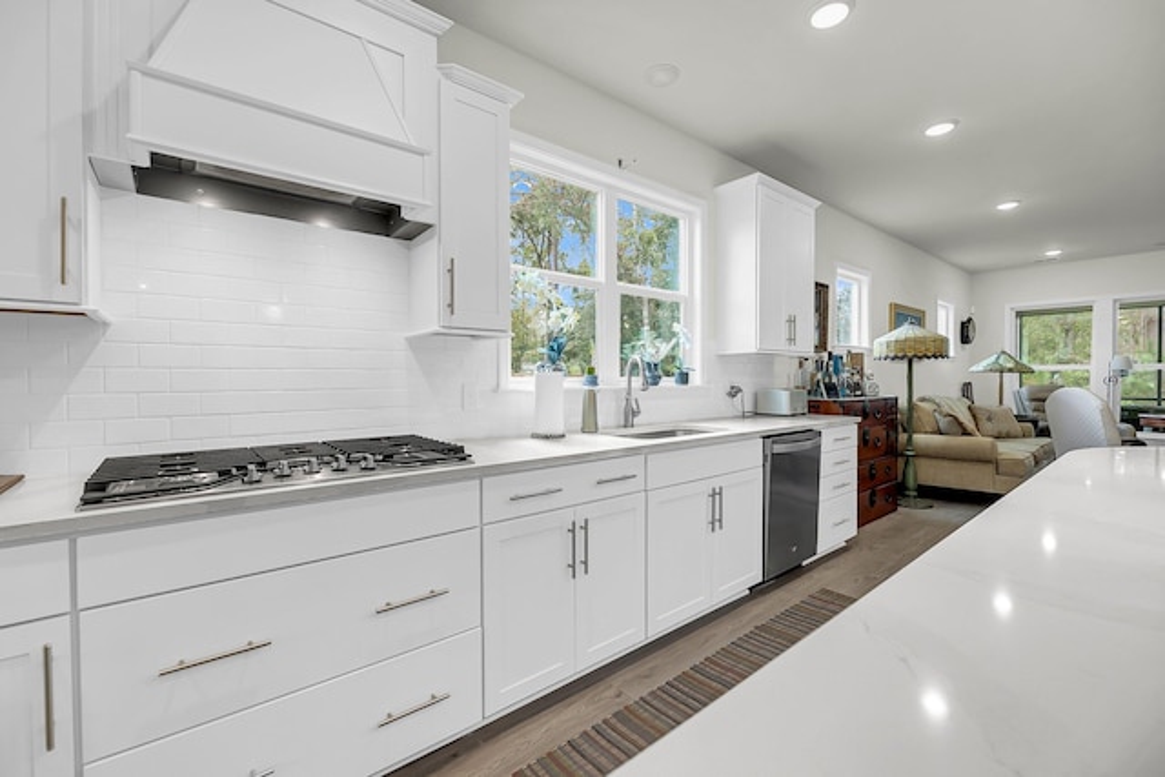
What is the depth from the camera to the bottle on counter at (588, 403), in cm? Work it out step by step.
Opposite edges: (592, 366), (588, 433)
Physical size across the line of sight ≈ 34.5 cm
Size in pixels = √((592 - 588)² + (433 - 366)²) = 67 px
Focal length ≈ 530 px
Distance = focal length × physical size / size in pixels = 530 × 34.5 / 67 = 272.9 cm
